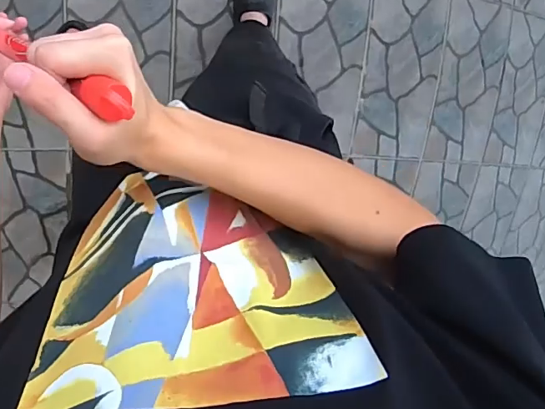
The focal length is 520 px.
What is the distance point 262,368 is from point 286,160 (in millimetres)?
163

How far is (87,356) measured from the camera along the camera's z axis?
259 millimetres

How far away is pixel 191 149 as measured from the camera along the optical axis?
1.111 ft

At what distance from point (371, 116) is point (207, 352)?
4.888 ft

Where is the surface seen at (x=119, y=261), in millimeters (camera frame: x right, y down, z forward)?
(-99, 38, 324)

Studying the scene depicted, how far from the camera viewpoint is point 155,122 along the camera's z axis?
335 mm

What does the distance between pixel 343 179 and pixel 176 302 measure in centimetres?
15.8

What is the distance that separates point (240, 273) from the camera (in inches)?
13.11

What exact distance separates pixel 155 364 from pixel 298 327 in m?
0.08

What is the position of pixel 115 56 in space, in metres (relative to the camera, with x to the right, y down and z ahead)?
(-0.088, -0.088, 0.281)

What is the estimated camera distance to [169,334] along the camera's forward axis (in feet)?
0.89

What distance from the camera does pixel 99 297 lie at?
0.981 ft

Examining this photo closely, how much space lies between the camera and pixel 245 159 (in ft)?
1.15

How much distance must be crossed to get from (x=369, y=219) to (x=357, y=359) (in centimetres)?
14.1

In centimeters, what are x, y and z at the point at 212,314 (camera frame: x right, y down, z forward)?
(-3.3, 6.3, 29.0)

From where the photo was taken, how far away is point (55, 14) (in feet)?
4.01

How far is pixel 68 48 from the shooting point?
271 mm
